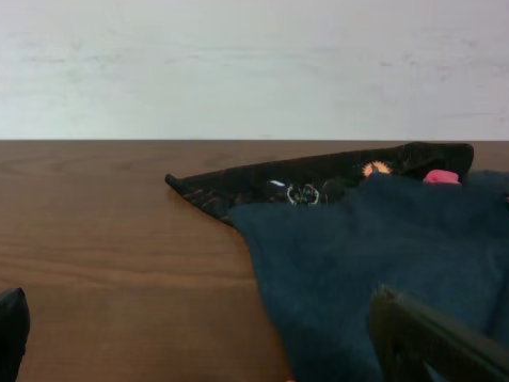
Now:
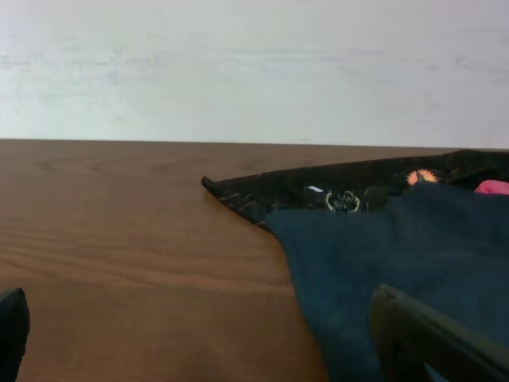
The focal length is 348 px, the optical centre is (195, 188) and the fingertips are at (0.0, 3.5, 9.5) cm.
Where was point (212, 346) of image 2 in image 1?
[177, 343]
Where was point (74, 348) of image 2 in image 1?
[34, 354]
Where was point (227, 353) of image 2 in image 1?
[191, 349]
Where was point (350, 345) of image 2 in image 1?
[309, 333]
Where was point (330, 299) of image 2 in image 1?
[291, 290]
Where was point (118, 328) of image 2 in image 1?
[81, 330]
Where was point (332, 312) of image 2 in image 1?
[293, 302]
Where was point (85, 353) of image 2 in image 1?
[46, 359]
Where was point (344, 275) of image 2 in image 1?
[304, 266]
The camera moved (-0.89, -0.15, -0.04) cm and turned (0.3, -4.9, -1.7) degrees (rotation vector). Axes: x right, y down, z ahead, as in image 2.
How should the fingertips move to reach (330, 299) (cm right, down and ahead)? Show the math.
Match in image 1: (291, 290)
Lens distortion: small
Corrected for the turn = (291, 290) rotated by (-0.3, 4.9, 1.7) degrees = (321, 298)
Parallax in x = 321 - 330 = -9 px, too small to triangulate
Estimated depth ≈ 29.9 cm
Right of the camera = (x - centre x) · depth / focal length = (330 - 195) · 29.9 / 348 = 11.6 cm
Down from the camera = (y - centre y) · depth / focal length = (299 - 188) · 29.9 / 348 = 9.5 cm
Offset = (right, down, depth) - fingertips = (11.6, 9.5, 29.9) - (0.0, 3.5, 9.5) = (11.6, 6.0, 20.4) cm
Is that point where the fingertips would close? no
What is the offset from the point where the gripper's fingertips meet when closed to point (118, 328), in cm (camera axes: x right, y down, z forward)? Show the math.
Match in image 1: (81, 330)
Lens distortion: small
Corrected for the turn = (81, 330) rotated by (-0.3, 4.9, 1.7) degrees = (109, 326)
Parallax in x = 109 - 118 = -9 px, too small to triangulate
Estimated depth ≈ 29.0 cm
Right of the camera = (x - centre x) · depth / focal length = (118 - 195) · 29.0 / 348 = -6.4 cm
Down from the camera = (y - centre y) · depth / focal length = (328 - 188) · 29.0 / 348 = 11.7 cm
Offset = (right, down, depth) - fingertips = (-6.4, 11.7, 29.0) - (0.0, 3.5, 9.5) = (-6.4, 8.2, 19.5) cm
Is that point where the fingertips would close? no
